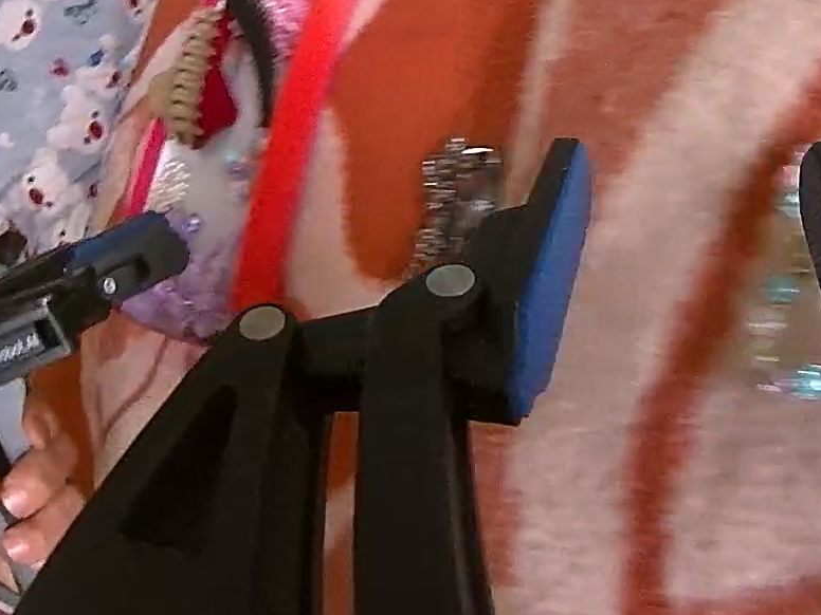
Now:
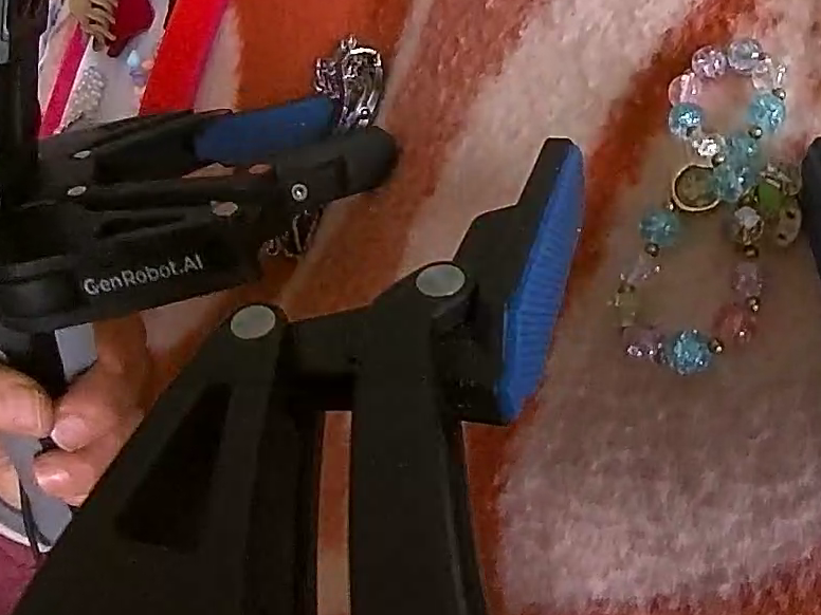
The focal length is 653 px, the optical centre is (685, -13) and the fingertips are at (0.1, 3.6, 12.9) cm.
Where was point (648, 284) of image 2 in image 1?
[774, 336]
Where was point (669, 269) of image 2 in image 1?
[790, 323]
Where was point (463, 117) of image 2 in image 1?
[595, 212]
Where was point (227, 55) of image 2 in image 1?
[330, 153]
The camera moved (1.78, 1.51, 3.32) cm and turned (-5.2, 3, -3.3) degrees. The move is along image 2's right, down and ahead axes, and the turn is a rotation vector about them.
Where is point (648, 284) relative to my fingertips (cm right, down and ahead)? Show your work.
Match in image 1: (774, 336)
Lens distortion: too large to triangulate
Depth by eye ≈ 11.2 cm
Right of the camera ≈ -0.7 cm
Down from the camera ≈ 5.5 cm
From the fingertips = (right, down, depth) − fingertips = (-0.7, 5.5, 11.2) − (0.1, 3.6, 12.9) = (-0.8, 1.9, -1.7) cm
Between the fingers? maybe
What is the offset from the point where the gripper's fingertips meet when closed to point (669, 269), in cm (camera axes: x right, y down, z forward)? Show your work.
Match in image 1: (790, 323)
Lens distortion: too large to triangulate
Depth by eye ≈ 11.3 cm
Right of the camera ≈ -0.3 cm
Down from the camera ≈ 5.2 cm
From the fingertips = (right, down, depth) − fingertips = (-0.3, 5.2, 11.3) − (0.1, 3.6, 12.9) = (-0.4, 1.6, -1.6) cm
Between the fingers? maybe
